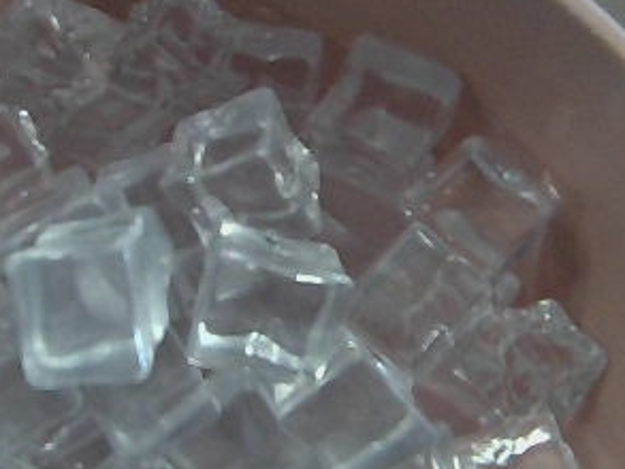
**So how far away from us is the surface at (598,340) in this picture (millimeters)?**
about 205 millimeters

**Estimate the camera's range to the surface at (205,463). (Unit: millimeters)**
about 187 millimeters

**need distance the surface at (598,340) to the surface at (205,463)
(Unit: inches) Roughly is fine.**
about 3 inches

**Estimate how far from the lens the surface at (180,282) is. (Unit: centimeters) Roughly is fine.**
about 18 centimeters

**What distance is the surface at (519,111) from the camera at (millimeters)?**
about 185 millimeters

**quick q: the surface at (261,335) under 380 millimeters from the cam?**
yes

